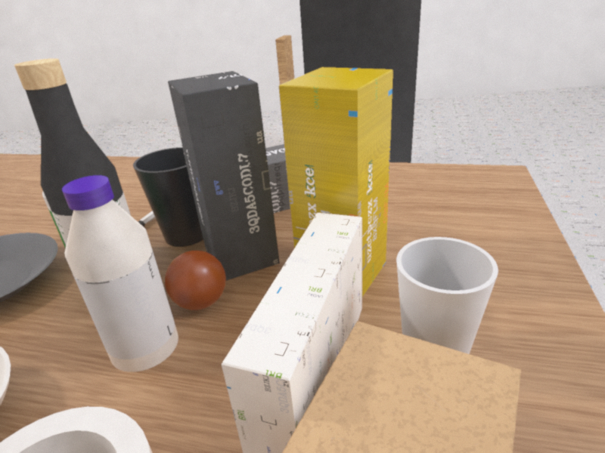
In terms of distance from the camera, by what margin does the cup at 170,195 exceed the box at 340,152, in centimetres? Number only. 13.6
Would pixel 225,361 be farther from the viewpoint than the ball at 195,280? no
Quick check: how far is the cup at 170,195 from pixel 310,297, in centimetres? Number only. 26.8
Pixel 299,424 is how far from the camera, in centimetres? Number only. 22.0
